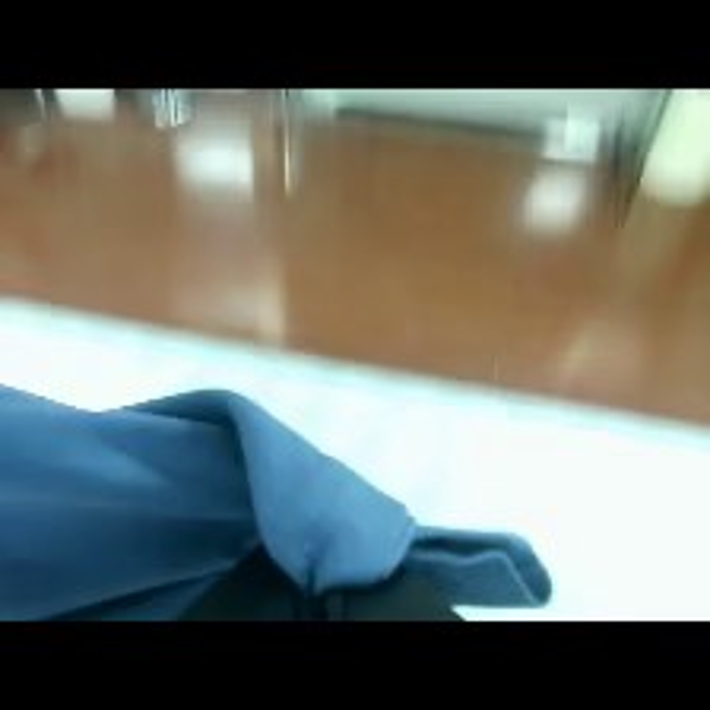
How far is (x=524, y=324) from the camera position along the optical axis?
869mm

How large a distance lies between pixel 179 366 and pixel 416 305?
0.992ft

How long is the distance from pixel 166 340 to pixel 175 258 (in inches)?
4.92

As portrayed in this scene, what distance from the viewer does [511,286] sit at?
874 millimetres

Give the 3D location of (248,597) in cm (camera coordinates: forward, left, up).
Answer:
(13.9, 1.1, -3.9)

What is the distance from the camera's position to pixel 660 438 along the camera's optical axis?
2.654 ft

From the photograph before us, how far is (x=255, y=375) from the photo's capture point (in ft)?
2.894

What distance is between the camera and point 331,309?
92.1cm

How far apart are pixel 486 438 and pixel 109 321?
0.498 m

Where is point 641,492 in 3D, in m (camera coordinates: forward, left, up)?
(0.765, -0.350, -0.104)

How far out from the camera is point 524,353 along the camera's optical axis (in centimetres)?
86.6

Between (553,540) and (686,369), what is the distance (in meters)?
0.272

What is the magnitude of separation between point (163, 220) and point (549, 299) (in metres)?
0.512

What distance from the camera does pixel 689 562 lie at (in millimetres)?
711

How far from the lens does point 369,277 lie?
35.96 inches

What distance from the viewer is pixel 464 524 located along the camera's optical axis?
75.0cm

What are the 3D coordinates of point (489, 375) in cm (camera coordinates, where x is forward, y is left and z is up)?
(87.2, -21.8, 2.3)

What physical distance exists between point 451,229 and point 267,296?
0.245 metres
